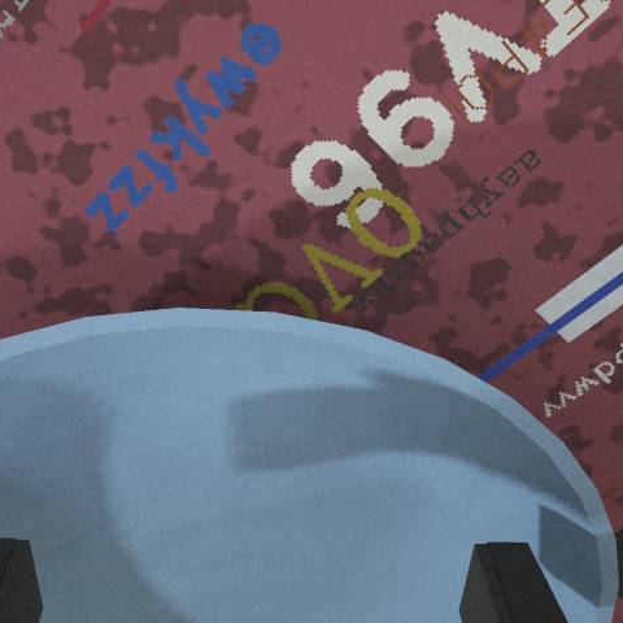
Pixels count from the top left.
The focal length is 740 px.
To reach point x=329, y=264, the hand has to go right.
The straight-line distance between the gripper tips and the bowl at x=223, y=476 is 0.023 metres.
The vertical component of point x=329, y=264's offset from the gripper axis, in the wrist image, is 0.051 metres up.
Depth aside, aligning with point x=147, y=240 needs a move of 0.018 metres left and 0.056 metres up.
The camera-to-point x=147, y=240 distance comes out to 0.127 metres.
